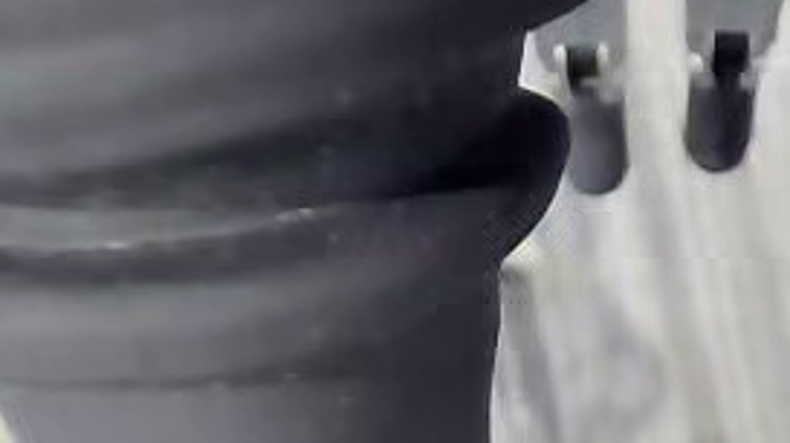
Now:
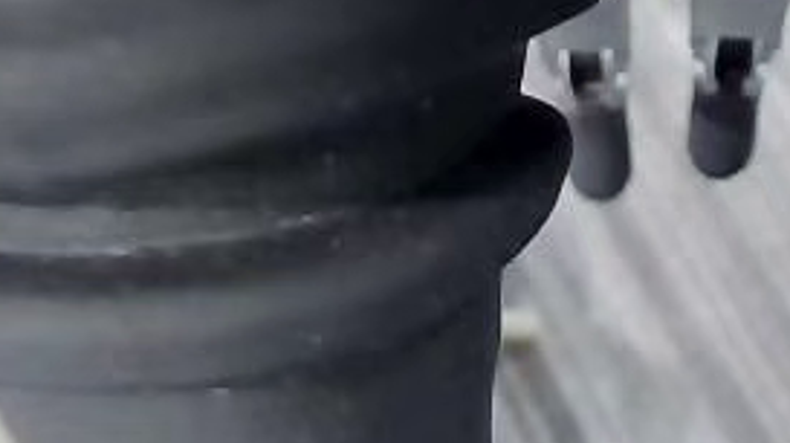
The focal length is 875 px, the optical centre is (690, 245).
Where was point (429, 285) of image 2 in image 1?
on the gripper
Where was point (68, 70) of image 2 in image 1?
on the gripper
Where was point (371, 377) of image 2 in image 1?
on the gripper
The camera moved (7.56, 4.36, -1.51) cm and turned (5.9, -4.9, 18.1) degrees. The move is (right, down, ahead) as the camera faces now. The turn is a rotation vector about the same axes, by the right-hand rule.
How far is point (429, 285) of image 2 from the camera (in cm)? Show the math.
In image 1: it moves with the camera, so can't triangulate
Estimated depth ≈ 5.8 cm
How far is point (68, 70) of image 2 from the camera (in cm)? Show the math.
In image 1: it moves with the camera, so can't triangulate
Estimated depth ≈ 4.4 cm
